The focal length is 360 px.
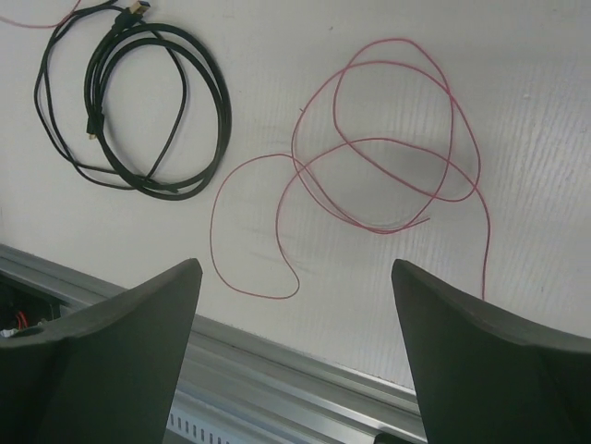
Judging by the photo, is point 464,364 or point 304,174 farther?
point 304,174

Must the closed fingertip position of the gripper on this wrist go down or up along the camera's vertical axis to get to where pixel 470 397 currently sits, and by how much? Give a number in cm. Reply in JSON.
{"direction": "down", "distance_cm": 2.2}

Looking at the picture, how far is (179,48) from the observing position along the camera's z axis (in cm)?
28.8

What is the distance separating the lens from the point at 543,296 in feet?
0.758

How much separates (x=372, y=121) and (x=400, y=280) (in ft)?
0.478

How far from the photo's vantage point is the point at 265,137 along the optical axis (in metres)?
0.285

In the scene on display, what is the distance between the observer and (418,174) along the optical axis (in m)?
0.245

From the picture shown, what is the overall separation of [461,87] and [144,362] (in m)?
0.227

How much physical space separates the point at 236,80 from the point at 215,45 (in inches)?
1.30

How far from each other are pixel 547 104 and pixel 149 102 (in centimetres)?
30.4

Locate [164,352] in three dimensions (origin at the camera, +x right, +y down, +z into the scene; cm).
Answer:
(-4.1, 3.9, 11.1)

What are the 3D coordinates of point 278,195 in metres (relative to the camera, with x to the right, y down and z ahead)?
(-0.015, -0.025, 0.292)

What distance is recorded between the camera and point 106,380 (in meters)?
0.079

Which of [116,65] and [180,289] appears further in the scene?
[116,65]

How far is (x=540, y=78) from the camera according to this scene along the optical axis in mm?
206

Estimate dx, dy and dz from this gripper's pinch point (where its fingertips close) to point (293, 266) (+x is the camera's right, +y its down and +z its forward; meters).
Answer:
(-0.002, 0.016, 0.153)

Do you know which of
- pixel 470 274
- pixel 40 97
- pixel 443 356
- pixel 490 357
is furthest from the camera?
pixel 40 97

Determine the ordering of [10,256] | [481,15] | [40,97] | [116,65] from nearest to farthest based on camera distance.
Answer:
[481,15], [116,65], [40,97], [10,256]

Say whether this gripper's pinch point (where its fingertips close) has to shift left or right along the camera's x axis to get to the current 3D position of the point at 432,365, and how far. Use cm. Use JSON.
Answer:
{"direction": "right", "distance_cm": 4.1}

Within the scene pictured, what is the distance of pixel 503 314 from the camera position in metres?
0.087

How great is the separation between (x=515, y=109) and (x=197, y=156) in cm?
24.1

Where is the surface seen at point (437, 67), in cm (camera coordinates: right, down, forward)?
(8.8, -10.0, 22.4)

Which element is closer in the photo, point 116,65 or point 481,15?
point 481,15

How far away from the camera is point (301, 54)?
0.258 m

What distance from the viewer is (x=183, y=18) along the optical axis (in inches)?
11.42

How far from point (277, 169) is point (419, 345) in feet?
0.649

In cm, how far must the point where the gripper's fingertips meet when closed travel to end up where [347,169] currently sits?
13.5
